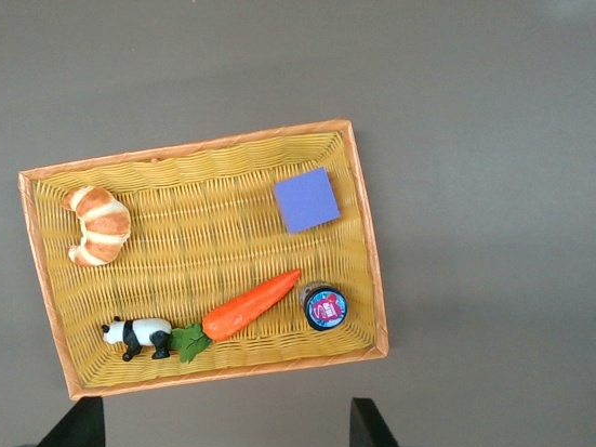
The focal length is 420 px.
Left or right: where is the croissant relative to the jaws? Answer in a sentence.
The lateral correction needed for the croissant is to the left.

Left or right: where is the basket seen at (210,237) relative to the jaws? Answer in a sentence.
The lateral correction needed for the basket is to the left.

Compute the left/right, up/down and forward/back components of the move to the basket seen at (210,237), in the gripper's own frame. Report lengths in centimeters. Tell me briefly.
Shift 4.6 centimeters left, 6.3 centimeters up and 39.2 centimeters forward.

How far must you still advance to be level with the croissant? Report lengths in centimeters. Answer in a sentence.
Measured along the approach axis, the fingertips are short of the croissant by 34.3 centimeters.

